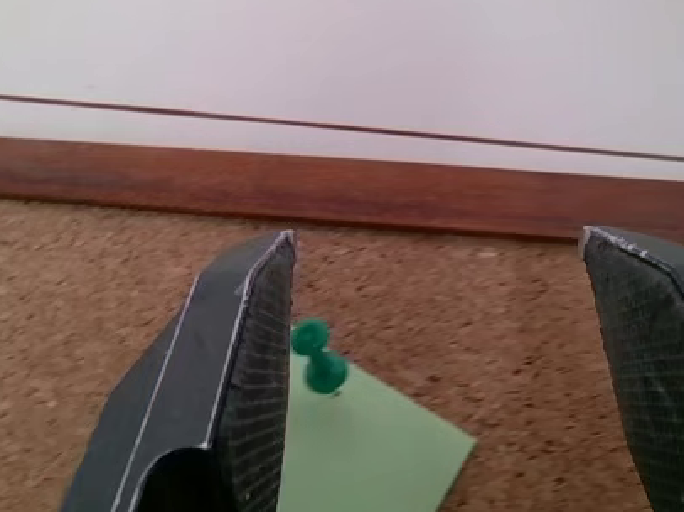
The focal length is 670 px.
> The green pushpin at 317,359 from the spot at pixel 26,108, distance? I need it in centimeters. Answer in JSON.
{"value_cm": 13.0}
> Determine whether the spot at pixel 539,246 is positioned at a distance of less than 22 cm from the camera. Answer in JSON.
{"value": true}
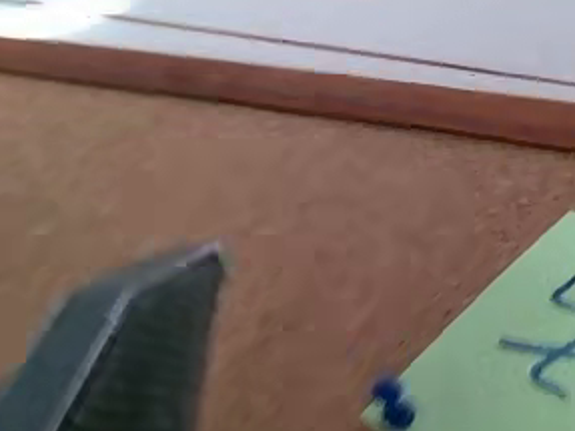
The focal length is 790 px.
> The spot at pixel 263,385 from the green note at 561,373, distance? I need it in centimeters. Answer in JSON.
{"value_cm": 6.8}
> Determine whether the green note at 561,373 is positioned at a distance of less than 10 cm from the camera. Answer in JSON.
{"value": false}
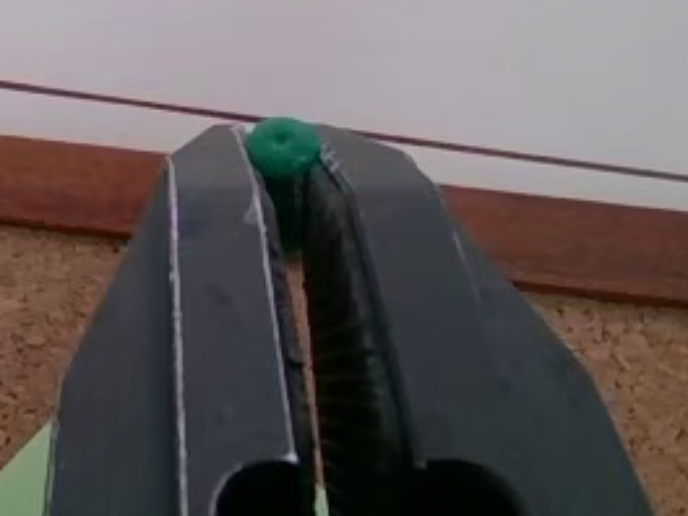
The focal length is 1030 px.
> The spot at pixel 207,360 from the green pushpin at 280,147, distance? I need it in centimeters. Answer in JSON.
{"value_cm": 3.3}
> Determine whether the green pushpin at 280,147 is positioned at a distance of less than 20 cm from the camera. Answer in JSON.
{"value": true}
